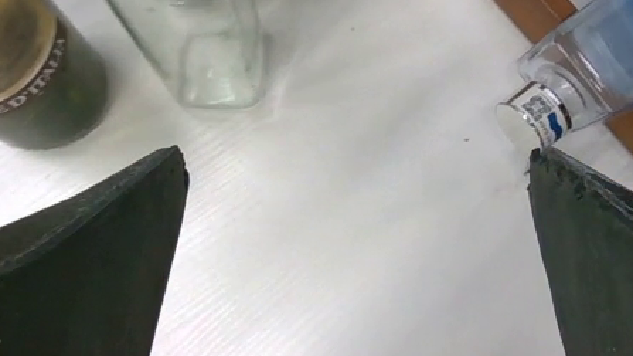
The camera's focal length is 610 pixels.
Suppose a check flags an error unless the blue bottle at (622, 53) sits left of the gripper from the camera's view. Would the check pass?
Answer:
No.
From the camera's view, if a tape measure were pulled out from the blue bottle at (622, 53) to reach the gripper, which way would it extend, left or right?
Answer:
Left.
